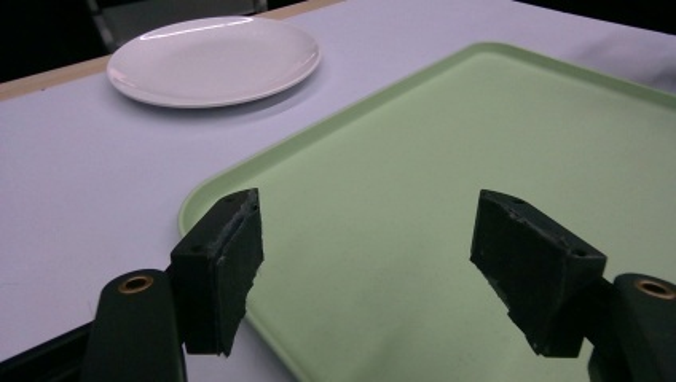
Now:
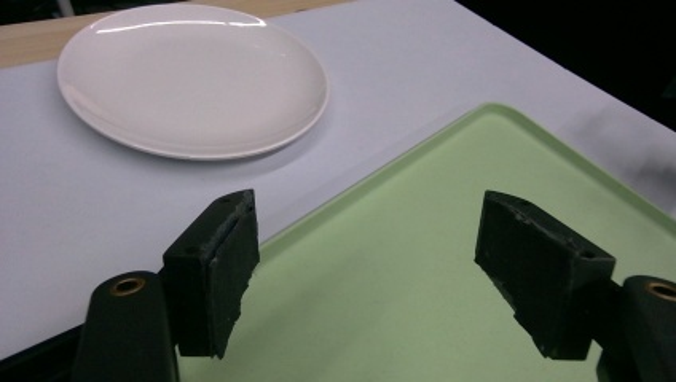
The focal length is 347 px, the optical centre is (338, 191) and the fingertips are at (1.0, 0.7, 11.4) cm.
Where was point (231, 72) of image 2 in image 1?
[240, 55]
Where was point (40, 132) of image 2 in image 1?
[96, 109]
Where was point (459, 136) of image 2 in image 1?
[451, 71]
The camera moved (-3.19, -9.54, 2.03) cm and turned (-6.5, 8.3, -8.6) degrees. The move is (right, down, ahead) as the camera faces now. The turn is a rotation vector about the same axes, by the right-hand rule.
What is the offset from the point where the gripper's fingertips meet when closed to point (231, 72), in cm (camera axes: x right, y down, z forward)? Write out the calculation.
Match in image 1: (240, 55)
Lens distortion: small
Corrected for the turn = (240, 55) rotated by (6.5, -8.3, 8.6) degrees = (203, -20)
Parallax in y = -20 - 72 = -92 px
Pixels from centre = -20 - 191 = -211 px
Depth = (focal length · move down - pixels from centre · move ahead) / parallax = (347 · (-9.54) - (-211) · 2.03) / (-92) = (-3310.38 - (-428.33)) / (-92) = -2882.05 / (-92) = 31.3 cm
Right of the camera = (x - centre x) · depth / focal length = (231 - 338) · 31.3 / 347 = -9.7 cm
Down from the camera = (y - centre y) · depth / focal length = (72 - 191) · 31.3 / 347 = -10.7 cm
From the fingertips = (right, down, depth) - fingertips = (-9.7, -10.7, 31.3) - (1.0, 0.7, 11.4) = (-10.7, -11.4, 19.9) cm
Between the fingers? no
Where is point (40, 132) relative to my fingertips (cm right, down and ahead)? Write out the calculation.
Match in image 1: (96, 109)
Lens distortion: small
Corrected for the turn = (96, 109) rotated by (6.5, -8.3, 8.6) degrees = (21, 7)
Parallax in y = 7 - 132 = -125 px
Pixels from centre = 7 - 191 = -184 px
Depth = (focal length · move down - pixels from centre · move ahead) / parallax = (347 · (-9.54) - (-184) · 2.03) / (-125) = (-3310.38 - (-373.52)) / (-125) = -2936.86 / (-125) = 23.5 cm
Right of the camera ≈ -20.4 cm
Down from the camera ≈ -4.0 cm
From the fingertips = (right, down, depth) - fingertips = (-20.4, -4.0, 23.5) - (1.0, 0.7, 11.4) = (-21.4, -4.7, 12.1) cm
Between the fingers? no
